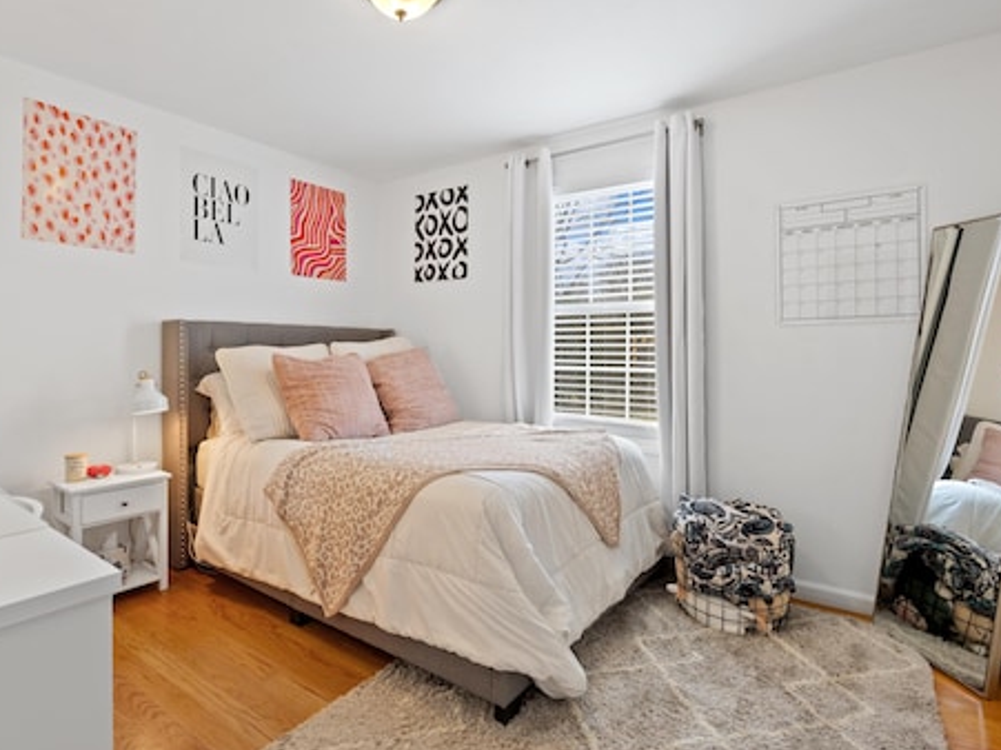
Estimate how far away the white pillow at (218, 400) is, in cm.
280.9
